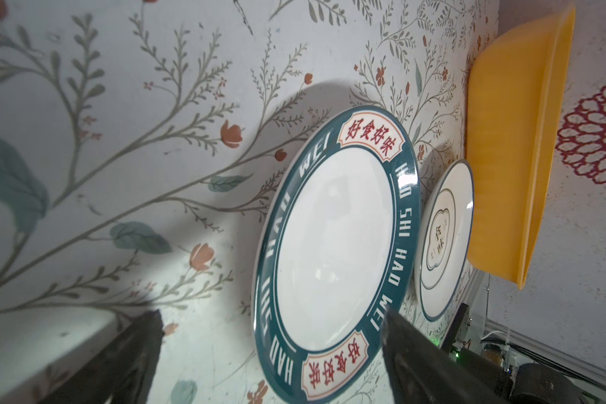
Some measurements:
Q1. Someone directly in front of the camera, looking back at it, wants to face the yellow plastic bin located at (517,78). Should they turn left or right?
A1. left

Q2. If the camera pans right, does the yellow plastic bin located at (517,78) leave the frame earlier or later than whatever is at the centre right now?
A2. later

